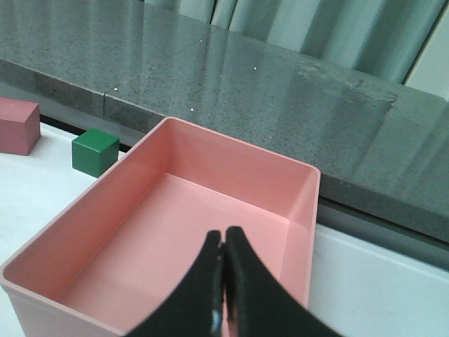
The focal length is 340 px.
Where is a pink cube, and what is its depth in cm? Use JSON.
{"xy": [19, 115], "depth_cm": 50.8}
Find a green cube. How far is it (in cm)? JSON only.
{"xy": [95, 147], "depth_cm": 50.4}
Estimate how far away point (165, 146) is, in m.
0.53
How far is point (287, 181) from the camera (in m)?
0.51
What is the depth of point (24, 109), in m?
0.52
